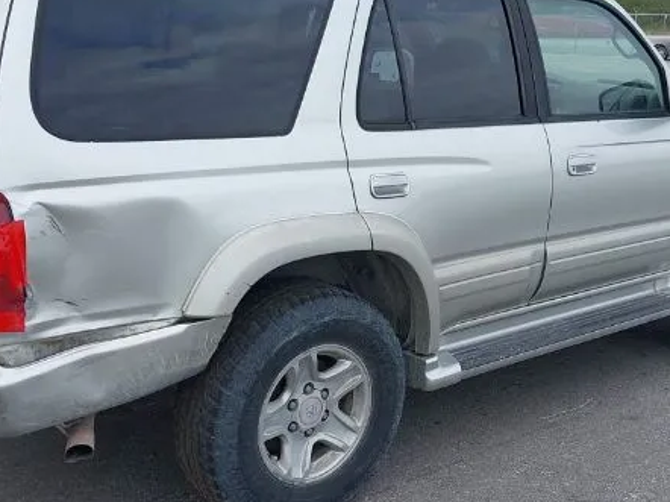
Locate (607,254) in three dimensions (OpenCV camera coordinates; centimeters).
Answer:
(116, 1, 440)

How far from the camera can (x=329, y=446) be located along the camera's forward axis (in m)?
3.58

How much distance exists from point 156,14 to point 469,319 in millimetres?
1668

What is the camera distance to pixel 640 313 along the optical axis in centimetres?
456

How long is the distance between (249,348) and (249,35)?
994 mm

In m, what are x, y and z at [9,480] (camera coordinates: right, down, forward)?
(-1.20, 0.85, 3.86)

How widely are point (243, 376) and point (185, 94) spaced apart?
0.88m

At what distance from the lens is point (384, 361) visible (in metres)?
3.57

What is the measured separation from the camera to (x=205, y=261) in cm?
309

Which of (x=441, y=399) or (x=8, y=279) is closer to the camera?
(x=8, y=279)

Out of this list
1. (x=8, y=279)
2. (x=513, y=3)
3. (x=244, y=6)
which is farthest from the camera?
(x=513, y=3)

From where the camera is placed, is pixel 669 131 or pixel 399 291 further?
pixel 669 131

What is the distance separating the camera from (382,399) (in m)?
3.62

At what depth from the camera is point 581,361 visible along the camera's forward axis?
5.20 meters

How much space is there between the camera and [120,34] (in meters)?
3.06

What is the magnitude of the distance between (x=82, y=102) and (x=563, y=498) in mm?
2180

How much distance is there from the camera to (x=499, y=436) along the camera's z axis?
14.1 ft

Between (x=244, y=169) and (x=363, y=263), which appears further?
(x=363, y=263)

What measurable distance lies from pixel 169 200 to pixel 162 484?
132 cm

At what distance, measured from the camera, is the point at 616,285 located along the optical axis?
459 cm

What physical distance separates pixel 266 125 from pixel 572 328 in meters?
1.72

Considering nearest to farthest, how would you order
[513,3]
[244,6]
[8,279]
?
[8,279] → [244,6] → [513,3]

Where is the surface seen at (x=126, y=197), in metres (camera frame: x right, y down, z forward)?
(-0.58, -0.15, 2.92)
